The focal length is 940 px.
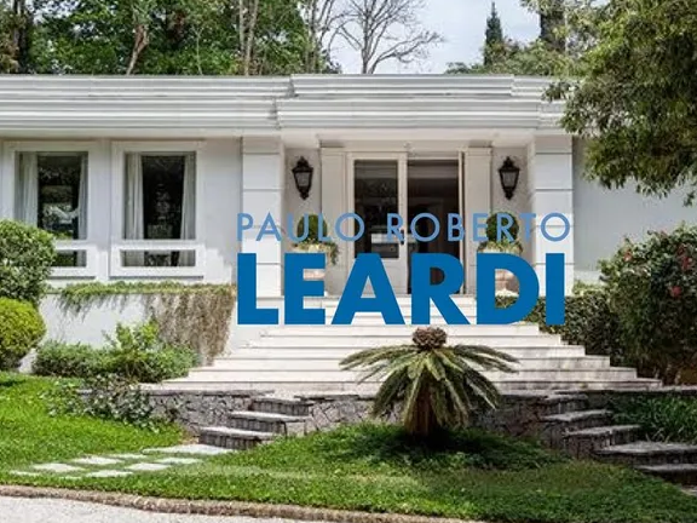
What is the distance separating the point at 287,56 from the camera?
98.1 ft

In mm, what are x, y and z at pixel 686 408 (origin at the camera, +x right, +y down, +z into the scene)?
(3365, 1464, 9125)

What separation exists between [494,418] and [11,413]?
5.06 m

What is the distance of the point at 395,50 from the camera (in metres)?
30.6

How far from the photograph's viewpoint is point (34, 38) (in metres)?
30.3

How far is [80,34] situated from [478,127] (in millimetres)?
20083

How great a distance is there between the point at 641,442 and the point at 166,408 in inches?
198

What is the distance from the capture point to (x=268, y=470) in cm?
796

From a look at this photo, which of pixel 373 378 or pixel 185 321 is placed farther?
pixel 185 321

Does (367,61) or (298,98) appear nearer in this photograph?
(298,98)

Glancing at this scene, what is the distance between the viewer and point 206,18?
29152 mm

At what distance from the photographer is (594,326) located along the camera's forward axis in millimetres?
12343

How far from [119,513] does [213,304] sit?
7126 mm

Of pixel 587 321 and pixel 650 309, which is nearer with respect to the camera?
pixel 650 309

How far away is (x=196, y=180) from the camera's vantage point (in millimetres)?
14550

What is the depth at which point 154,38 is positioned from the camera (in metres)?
30.0

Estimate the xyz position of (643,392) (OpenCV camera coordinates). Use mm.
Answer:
(3099, 1382, 9674)

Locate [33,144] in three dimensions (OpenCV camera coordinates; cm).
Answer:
(-482, -179, 1466)

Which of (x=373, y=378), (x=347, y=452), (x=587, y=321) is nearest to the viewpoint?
(x=347, y=452)

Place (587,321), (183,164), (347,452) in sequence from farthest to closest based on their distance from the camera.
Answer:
(183,164) > (587,321) > (347,452)

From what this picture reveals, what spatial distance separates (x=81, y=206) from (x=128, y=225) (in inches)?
31.0

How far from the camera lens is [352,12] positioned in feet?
99.7

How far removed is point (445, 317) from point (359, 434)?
12.7ft
